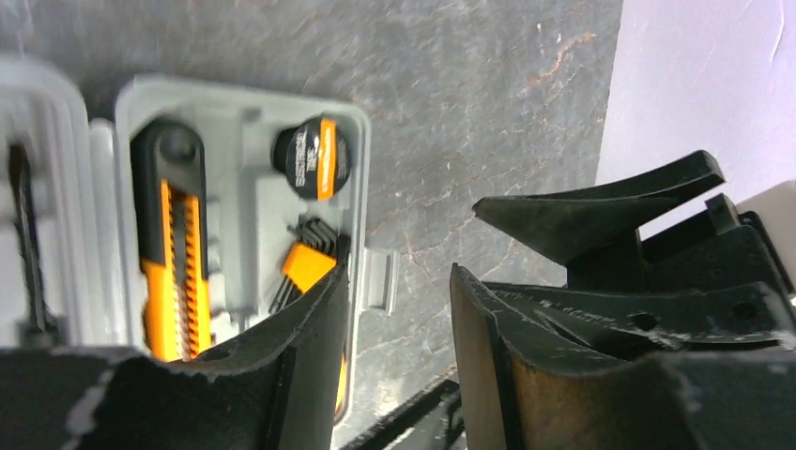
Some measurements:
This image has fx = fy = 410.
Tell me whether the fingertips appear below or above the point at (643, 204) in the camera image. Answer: Below
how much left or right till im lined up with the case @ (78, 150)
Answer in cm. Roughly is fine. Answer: Left by 11cm
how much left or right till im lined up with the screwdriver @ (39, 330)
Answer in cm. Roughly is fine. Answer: Left by 13cm
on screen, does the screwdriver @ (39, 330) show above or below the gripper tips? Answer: Below
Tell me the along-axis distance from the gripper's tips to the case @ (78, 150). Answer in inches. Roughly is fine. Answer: 1in
